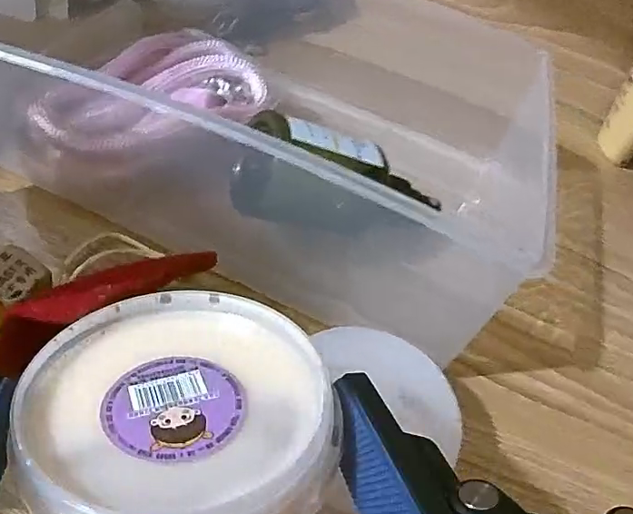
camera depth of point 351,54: 29.5 centimetres
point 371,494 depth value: 9.5 centimetres
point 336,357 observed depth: 17.2 centimetres
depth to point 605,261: 28.0 centimetres
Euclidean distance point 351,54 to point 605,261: 18.0 centimetres
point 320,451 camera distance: 9.9 centimetres
